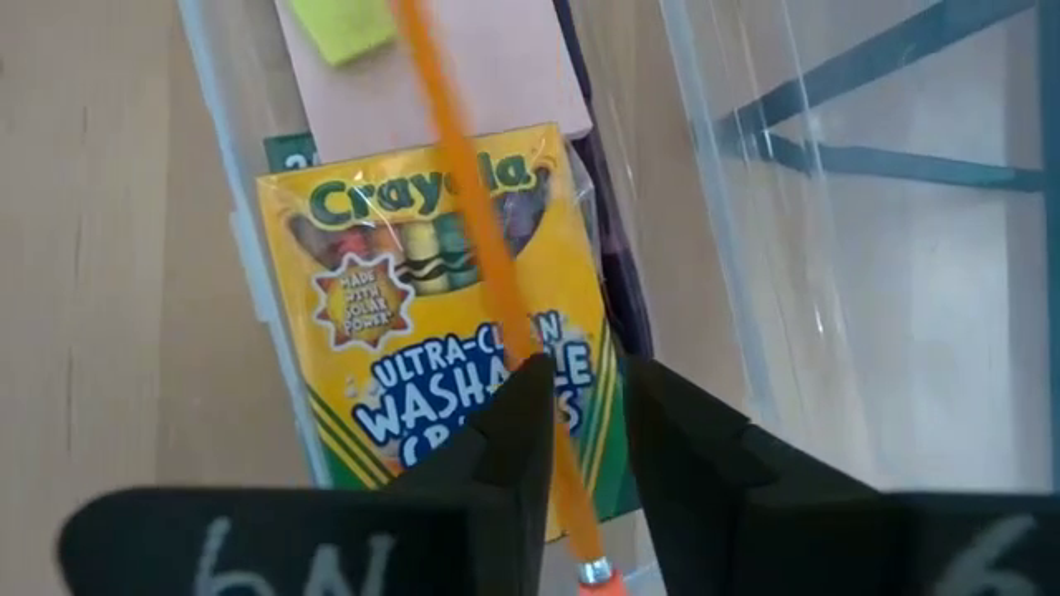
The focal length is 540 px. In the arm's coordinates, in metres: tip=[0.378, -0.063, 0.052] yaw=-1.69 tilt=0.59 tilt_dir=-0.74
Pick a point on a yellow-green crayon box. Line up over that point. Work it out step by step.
Yellow-green crayon box: at (399, 350)
Going straight down, the gripper lands at: (546, 384)
Gap right in the picture ≈ -0.033 m
Gap up in the picture ≈ 0.008 m
Picture right, in the arm's axes = (cos(yaw), sin(yaw)) = (cos(-1.69), sin(-1.69)) = (-0.119, -0.993)
Picture up, in the arm's axes = (-sin(yaw), cos(yaw)) = (0.993, -0.119)
Move = gap right * picture right + gap up * picture up = -0.033 * (-0.119, -0.993) + 0.008 * (0.993, -0.119) = (0.012, 0.032) m
Goal = tip + move = (0.378, -0.063) + (0.012, 0.032) = (0.390, -0.031) m
Length of the move = sqrt(0.012^2 + 0.032^2) = 0.034 m
Already lined up (within 0.02 m)? 0.034 >= 0.02, so no
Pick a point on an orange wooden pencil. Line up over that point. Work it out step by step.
Orange wooden pencil: at (505, 305)
Going straight down, the gripper lands at: (546, 384)
Gap right in the picture ≈ -0.009 m
Gap up in the picture ≈ 0.018 m
Picture right, in the arm's axes = (cos(yaw), sin(yaw)) = (cos(-1.69), sin(-1.69)) = (-0.119, -0.993)
Picture up, in the arm's axes = (-sin(yaw), cos(yaw)) = (0.993, -0.119)
Move = gap right * picture right + gap up * picture up = -0.009 * (-0.119, -0.993) + 0.018 * (0.993, -0.119) = (0.019, 0.007) m
Goal = tip + move = (0.378, -0.063) + (0.019, 0.007) = (0.397, -0.056) m
Length of the move = sqrt(0.019^2 + 0.007^2) = 0.02025 m
Already lined up (within 0.02 m)? 0.02025 >= 0.02, so no
